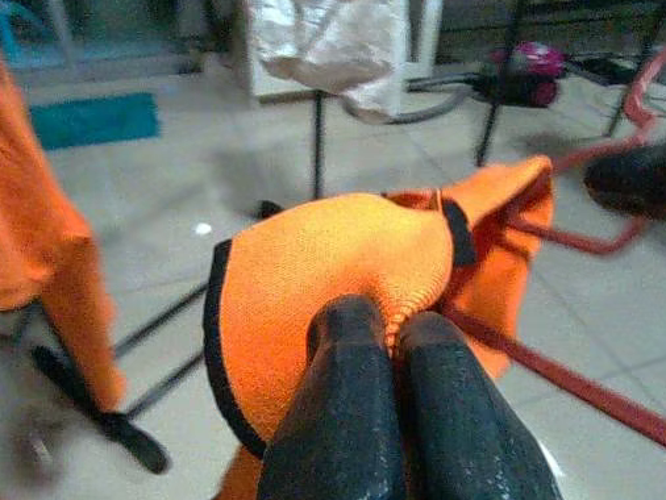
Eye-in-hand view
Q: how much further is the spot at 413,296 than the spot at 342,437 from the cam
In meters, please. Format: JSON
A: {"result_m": 0.054}
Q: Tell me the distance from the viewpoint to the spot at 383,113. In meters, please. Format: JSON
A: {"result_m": 0.954}
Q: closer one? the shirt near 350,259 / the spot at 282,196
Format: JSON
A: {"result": "shirt near 350,259"}
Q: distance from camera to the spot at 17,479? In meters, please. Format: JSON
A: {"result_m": 0.827}
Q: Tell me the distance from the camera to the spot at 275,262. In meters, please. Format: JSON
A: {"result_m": 0.117}
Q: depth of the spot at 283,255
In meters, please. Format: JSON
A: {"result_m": 0.118}
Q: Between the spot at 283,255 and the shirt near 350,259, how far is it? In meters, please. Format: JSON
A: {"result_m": 0.015}
